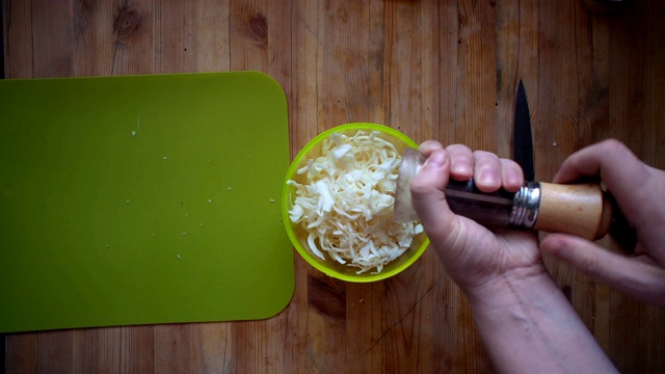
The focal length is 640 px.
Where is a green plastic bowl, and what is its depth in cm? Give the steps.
Pixel: (302, 233)
Edges: (329, 129), (358, 281)
Apparent size = √((358 − 329)² + (281 − 129)²) = 155 px
Real size ≈ 17.0 cm
Depth = focal length × real size / apparent size = 640 × 17.0 / 155 = 70.2 cm
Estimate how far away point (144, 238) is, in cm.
74.4
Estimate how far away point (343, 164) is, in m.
0.68
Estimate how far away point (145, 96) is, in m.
0.74
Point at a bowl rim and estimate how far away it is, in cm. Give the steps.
Pixel: (288, 220)
Edges: (334, 127), (352, 281)
Apparent size = √((352 − 334)² + (281 − 127)²) = 155 px
Real size ≈ 17.0 cm
Depth = focal length × real size / apparent size = 640 × 17.0 / 155 = 70.2 cm
